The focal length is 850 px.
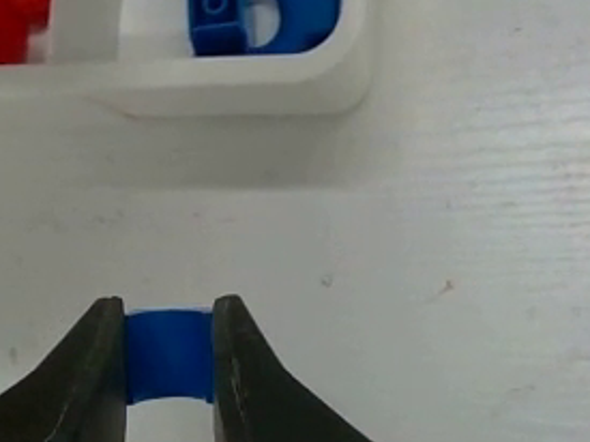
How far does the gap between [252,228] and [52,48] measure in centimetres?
7.6

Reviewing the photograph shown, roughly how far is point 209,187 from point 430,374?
8.3cm

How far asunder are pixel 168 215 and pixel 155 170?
1.5cm

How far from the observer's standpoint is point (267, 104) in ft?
0.735

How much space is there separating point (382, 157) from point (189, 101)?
0.057 meters

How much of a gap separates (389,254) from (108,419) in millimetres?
141

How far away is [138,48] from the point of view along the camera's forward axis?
26.1 centimetres

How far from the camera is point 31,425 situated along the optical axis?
8.7 centimetres

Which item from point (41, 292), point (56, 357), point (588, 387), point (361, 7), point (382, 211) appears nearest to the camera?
point (56, 357)

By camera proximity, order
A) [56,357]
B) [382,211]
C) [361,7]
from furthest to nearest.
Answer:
[382,211] → [361,7] → [56,357]

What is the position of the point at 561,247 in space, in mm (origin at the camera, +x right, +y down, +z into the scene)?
(67, 7, 223)

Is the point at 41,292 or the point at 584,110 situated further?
the point at 41,292

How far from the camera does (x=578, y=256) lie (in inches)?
8.74

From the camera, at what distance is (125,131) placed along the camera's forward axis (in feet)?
0.861

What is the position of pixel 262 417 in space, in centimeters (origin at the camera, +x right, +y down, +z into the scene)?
(-0.4, 2.1, 9.1)

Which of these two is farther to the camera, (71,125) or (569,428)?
(71,125)

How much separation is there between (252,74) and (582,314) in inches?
4.08

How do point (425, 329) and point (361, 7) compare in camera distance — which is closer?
point (361, 7)

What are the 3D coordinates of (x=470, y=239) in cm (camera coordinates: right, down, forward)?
(4.6, 0.5, 23.0)

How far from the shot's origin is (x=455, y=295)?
0.752 feet

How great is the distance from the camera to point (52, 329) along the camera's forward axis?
26.1cm

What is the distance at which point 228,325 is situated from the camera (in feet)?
0.415

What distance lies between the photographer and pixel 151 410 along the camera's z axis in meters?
0.249
